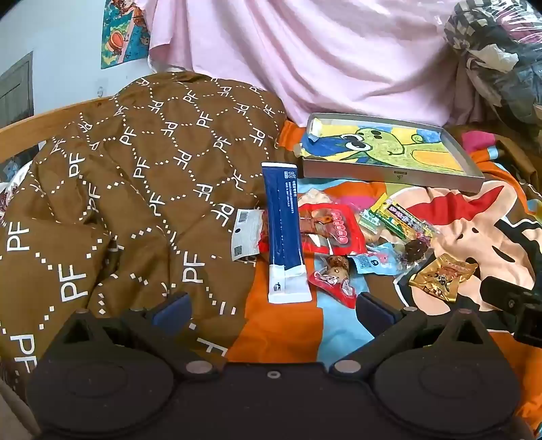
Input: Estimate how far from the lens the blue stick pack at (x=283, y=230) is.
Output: 0.275m
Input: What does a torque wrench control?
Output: How tightly a bolt is turned
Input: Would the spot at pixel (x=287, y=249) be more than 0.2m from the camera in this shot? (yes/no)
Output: yes
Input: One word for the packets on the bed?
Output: Wrappers
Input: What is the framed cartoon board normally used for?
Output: Carrying or serving things
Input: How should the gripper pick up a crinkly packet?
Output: Gently, pinching an edge
